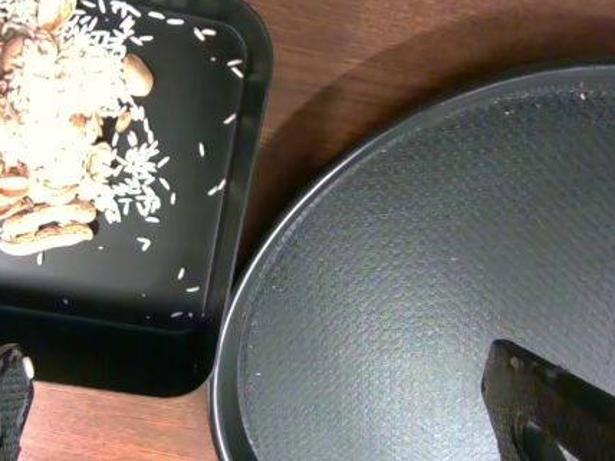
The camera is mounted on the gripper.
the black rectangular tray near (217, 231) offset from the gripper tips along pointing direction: 0.141 m
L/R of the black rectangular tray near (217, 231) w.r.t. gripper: left
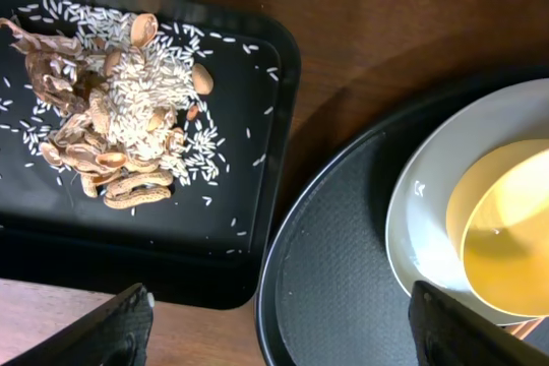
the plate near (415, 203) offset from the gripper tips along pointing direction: 0.141 m
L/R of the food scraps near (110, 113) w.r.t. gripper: left
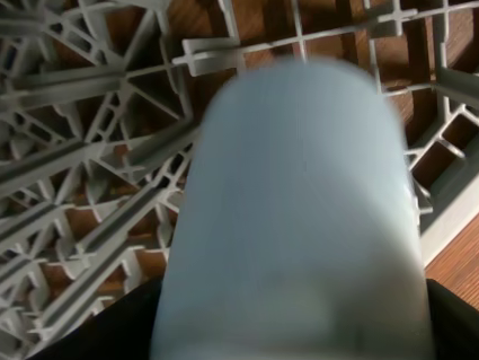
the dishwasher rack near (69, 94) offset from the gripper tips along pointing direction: 0.147 m
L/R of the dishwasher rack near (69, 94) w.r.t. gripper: left
